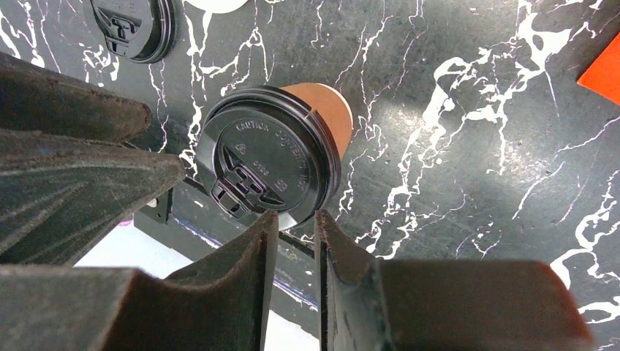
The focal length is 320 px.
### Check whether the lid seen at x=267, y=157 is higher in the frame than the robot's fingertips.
yes

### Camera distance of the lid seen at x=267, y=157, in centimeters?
17.6 centimeters

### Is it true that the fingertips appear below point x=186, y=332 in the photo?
no

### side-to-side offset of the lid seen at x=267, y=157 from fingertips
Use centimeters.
left 1.6 centimeters

